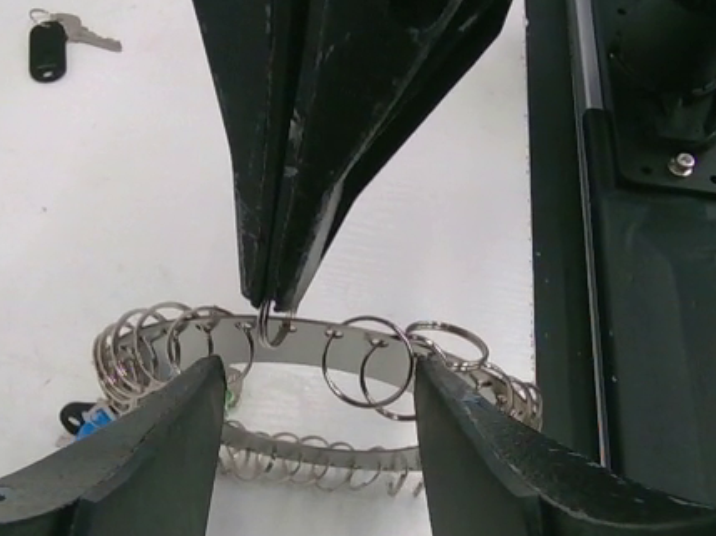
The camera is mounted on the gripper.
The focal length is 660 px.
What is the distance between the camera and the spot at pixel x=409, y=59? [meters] ~0.09 m
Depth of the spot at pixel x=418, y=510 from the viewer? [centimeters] ~28 cm
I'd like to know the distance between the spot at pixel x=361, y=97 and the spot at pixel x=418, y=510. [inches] ~9 in
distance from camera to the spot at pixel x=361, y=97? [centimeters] ~10 cm
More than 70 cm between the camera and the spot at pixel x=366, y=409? Nope
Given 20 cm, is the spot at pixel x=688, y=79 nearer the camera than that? Nope
